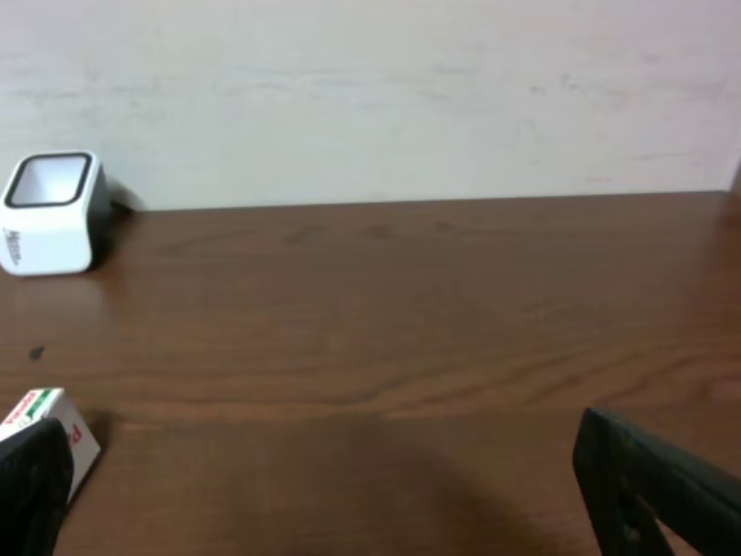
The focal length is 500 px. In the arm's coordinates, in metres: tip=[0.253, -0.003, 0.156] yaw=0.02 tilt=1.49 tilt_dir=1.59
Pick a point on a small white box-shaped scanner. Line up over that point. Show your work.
Small white box-shaped scanner: pixel (51, 213)
Where the gripper would land: below the picture
Gap right in the picture ≈ -0.247 m
Gap up in the picture ≈ 0.360 m
Picture right, in the arm's axes = (cos(yaw), sin(yaw)) = (cos(0.02), sin(0.02)) = (1.000, 0.020)
Picture up, in the arm's axes = (-sin(yaw), cos(yaw)) = (-0.020, 1.000)
Move = gap right × picture right + gap up × picture up = -0.247 × (1.000, 0.020) + 0.360 × (-0.020, 1.000) = (-0.254, 0.355) m
New position = tip + move = (0.253, -0.003) + (-0.254, 0.355) = (-0.001, 0.352) m
Distance to move = √((-0.254)² + 0.355²) = 0.437 m
Lined up before moving (within 0.02 m)? 0.437 ≥ 0.02, so no
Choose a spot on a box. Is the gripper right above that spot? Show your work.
Box: pixel (45, 402)
Where the gripper would land: below the picture
Gap right in the picture ≈ -0.147 m
Gap up in the picture ≈ 0.131 m
Picture right, in the arm's axes = (cos(yaw), sin(yaw)) = (cos(0.02), sin(0.02)) = (1.000, 0.020)
Picture up, in the arm's axes = (-sin(yaw), cos(yaw)) = (-0.020, 1.000)
Move = gap right × picture right + gap up × picture up = -0.147 × (1.000, 0.020) + 0.131 × (-0.020, 1.000) = (-0.150, 0.128) m
New position = tip + move = (0.253, -0.003) + (-0.150, 0.128) = (0.103, 0.125) m
Distance to move = √((-0.150)² + 0.128²) = 0.197 m
Lined up (within 0.02 m)? 0.197 ≥ 0.02, so no
